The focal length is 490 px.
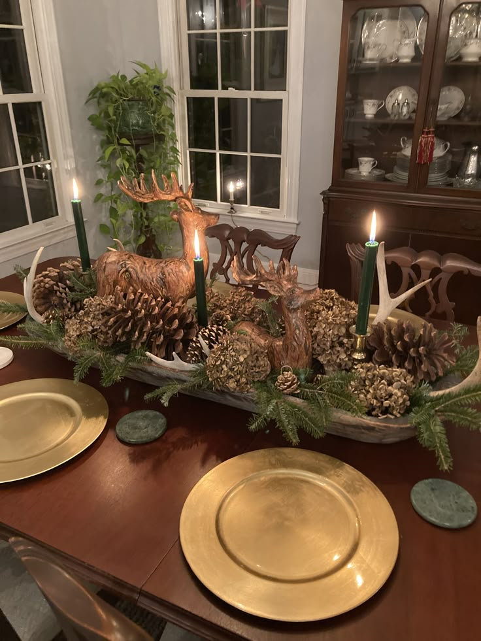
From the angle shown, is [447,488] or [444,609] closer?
[444,609]

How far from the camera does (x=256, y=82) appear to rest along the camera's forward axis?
10.3 ft

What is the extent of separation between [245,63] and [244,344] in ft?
9.09

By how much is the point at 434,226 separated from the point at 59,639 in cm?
241

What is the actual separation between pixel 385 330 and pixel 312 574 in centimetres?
48

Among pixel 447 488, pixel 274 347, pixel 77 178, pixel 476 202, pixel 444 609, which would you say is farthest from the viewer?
pixel 77 178

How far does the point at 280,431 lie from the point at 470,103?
233 cm

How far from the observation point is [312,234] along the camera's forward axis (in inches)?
129

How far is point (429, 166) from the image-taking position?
8.43 feet

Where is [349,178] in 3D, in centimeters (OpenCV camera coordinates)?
(61, -79, 275)

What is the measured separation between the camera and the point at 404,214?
2639mm

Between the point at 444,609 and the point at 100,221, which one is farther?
the point at 100,221

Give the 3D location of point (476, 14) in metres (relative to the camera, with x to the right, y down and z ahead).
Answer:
(1.13, -1.46, 2.35)

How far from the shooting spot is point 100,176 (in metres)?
3.26

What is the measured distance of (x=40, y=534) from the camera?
748 mm

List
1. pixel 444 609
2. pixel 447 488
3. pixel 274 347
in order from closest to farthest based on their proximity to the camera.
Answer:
1. pixel 444 609
2. pixel 447 488
3. pixel 274 347

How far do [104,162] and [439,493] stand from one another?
3.03m

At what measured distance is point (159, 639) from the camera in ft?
3.03

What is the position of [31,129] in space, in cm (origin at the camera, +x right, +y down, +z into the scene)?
(-121, -110, 283)

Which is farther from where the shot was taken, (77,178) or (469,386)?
(77,178)

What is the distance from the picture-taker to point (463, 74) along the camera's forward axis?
2.45 meters

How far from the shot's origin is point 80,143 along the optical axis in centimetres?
305

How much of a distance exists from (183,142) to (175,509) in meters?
3.14
